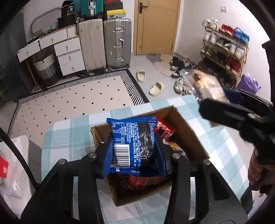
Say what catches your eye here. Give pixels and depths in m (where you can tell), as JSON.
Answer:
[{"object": "shoe rack", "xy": [225, 52]}, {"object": "open cardboard box", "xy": [187, 130]}, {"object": "table", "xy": [71, 134], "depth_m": 0.354}, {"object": "blue cookie pack", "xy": [132, 146], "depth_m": 0.105}, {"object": "dotted rug", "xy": [68, 102], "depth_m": 1.239}]

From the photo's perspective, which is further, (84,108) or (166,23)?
(166,23)

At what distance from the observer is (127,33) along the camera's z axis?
1404mm

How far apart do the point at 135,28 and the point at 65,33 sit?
1.469 m

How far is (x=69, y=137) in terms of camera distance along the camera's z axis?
0.343m

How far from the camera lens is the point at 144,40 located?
2.118m

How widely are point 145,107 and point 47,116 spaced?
136.2cm

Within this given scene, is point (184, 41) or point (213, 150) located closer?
point (213, 150)

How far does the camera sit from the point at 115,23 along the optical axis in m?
1.213

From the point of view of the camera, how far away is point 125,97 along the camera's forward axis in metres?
1.323

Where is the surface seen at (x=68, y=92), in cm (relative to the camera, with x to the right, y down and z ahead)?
(-101.5, -23.3, 136.4)

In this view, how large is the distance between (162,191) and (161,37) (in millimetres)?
2844

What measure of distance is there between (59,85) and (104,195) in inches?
74.36

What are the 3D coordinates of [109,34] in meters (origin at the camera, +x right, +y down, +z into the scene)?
(-0.403, -1.158, 1.335)

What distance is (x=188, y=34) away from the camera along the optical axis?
192.0cm

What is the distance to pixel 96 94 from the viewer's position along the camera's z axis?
134.6 centimetres

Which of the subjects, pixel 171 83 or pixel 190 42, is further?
pixel 190 42

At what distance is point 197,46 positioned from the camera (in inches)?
72.31
